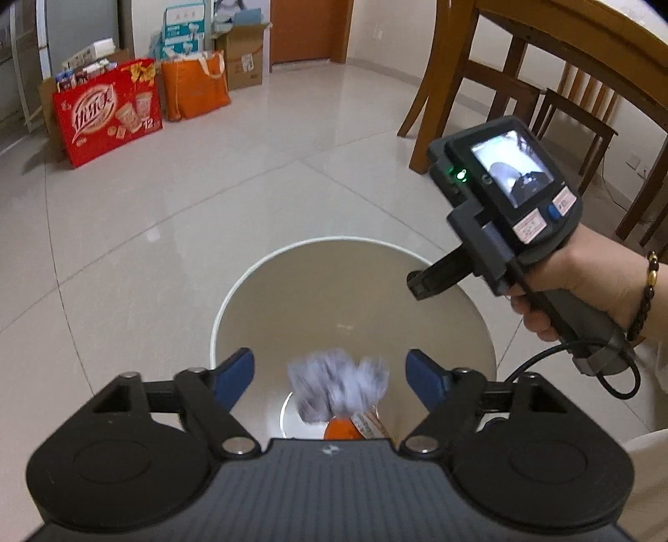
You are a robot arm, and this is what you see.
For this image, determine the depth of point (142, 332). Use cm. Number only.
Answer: 45.9
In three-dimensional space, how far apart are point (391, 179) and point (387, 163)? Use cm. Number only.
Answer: 9.4
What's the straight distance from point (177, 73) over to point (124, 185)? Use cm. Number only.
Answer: 52.0
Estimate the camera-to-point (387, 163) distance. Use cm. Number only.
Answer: 89.3
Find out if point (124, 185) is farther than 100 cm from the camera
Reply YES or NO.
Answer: NO
